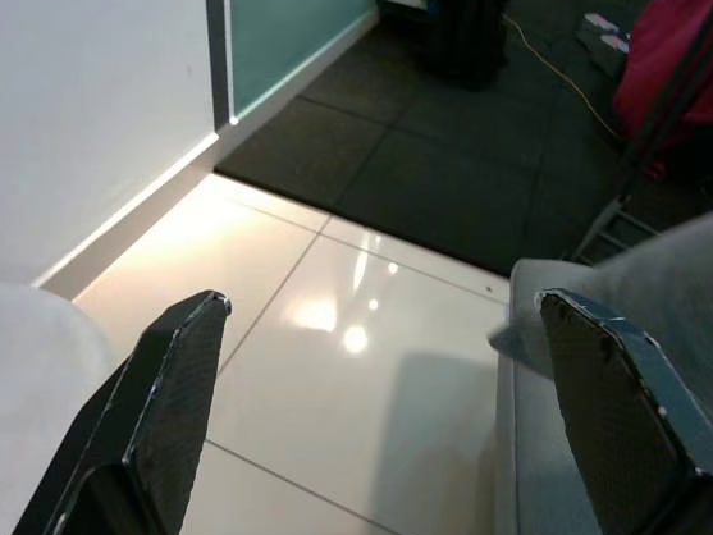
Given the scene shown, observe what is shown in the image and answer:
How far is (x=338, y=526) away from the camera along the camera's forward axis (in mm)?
873

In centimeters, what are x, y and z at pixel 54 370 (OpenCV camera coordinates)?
(-30.4, 10.4, 53.5)

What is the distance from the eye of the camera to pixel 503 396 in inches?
27.62

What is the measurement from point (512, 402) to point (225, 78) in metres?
1.05

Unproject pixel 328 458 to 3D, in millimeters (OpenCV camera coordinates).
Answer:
(-49, 334, 940)

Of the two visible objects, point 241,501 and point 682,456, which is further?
point 241,501

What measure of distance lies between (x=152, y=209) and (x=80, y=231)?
0.21 meters

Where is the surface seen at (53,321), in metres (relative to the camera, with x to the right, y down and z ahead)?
(-0.325, 0.058, 0.569)

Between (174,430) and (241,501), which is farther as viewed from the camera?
(241,501)

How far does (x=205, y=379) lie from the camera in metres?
0.10

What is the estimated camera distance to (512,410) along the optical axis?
0.65 m

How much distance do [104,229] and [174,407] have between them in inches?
45.26

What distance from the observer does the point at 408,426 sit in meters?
1.00

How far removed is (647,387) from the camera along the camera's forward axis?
0.08 m

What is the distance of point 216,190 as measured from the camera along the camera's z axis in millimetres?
1376

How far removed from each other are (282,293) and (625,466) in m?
1.11

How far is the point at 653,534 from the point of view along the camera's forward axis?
2.88 inches

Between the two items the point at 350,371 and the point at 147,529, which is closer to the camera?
the point at 147,529

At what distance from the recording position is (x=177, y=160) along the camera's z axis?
1.27 metres

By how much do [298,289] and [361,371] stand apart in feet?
0.80

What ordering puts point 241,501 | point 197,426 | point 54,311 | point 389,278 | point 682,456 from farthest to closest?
point 389,278
point 241,501
point 54,311
point 197,426
point 682,456

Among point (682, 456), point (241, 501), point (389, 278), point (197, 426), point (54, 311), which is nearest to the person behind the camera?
point (682, 456)
